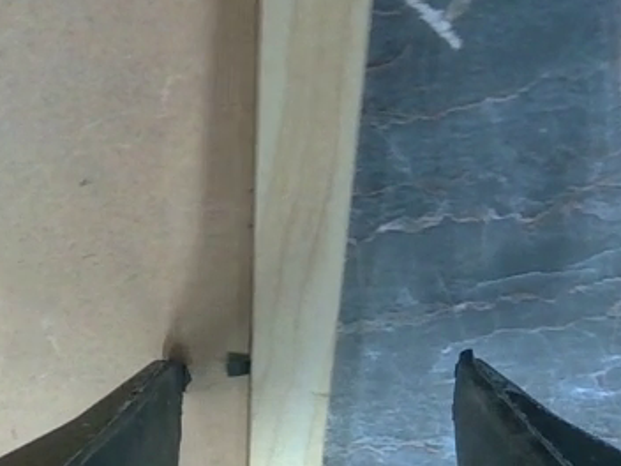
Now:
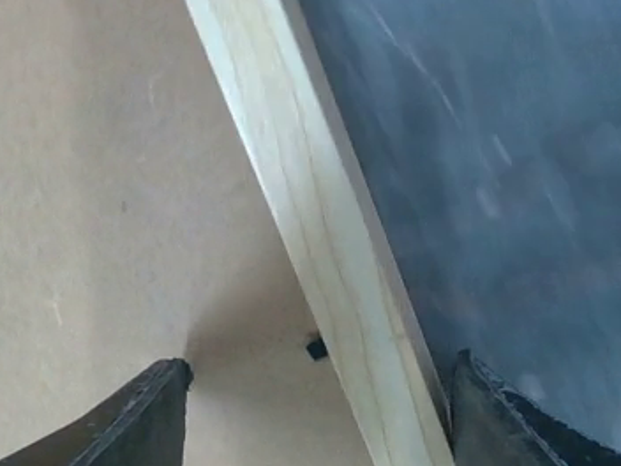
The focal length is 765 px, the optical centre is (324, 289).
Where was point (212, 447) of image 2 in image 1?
out of view
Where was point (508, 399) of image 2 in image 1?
on the gripper
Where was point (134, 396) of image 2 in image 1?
on the gripper
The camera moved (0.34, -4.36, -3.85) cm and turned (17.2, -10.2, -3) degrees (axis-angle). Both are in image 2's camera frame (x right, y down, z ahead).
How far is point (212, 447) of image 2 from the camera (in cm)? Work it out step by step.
In image 1: out of view, so can't triangulate
Estimated depth ≈ 16.4 cm
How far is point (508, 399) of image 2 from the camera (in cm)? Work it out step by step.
In image 1: it moves with the camera, so can't triangulate
Estimated depth ≈ 11.8 cm
